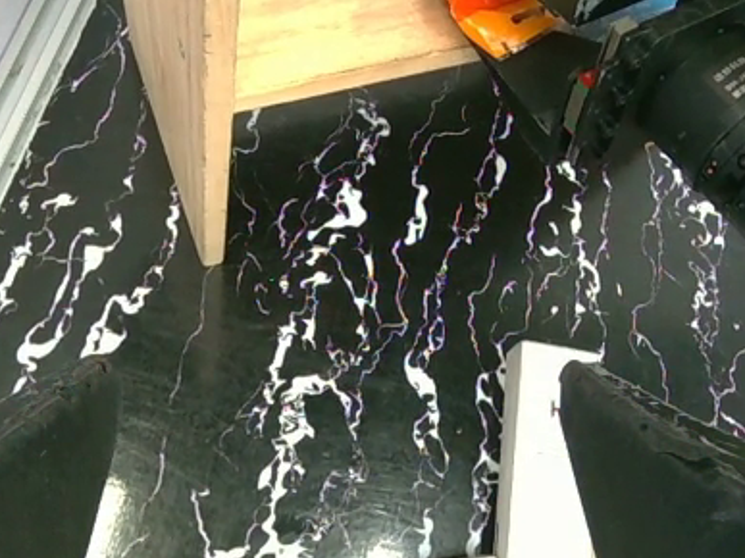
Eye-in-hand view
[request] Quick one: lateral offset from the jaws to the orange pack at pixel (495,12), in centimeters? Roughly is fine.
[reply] Right: 7 cm.
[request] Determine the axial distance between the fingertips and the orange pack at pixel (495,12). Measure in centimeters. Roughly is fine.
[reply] About 24 cm.
